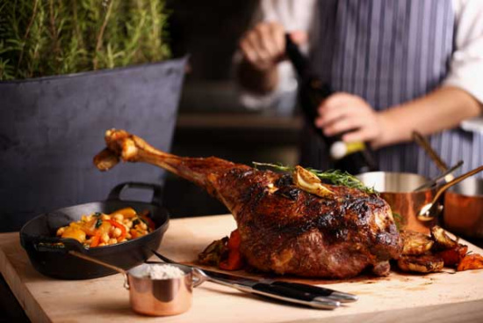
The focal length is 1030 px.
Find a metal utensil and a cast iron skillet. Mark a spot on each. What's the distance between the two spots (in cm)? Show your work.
Metal utensil: pixel (277, 289), depth ≈ 122.9 cm
Cast iron skillet: pixel (110, 254), depth ≈ 126.8 cm
Gap across the image ≈ 20.8 cm
Depth gap = 126.8 − 122.9 = 3.9 cm
Distance = √(gap across the image² + depth gap²) = √(20.8² + 3.9²) = 21.2 cm
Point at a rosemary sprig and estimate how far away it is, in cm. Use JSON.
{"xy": [327, 176], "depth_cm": 139.3}
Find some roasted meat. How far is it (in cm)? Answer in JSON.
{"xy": [281, 214], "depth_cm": 130.7}
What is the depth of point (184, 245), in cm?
144.7
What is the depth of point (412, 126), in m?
1.866
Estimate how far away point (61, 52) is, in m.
1.520
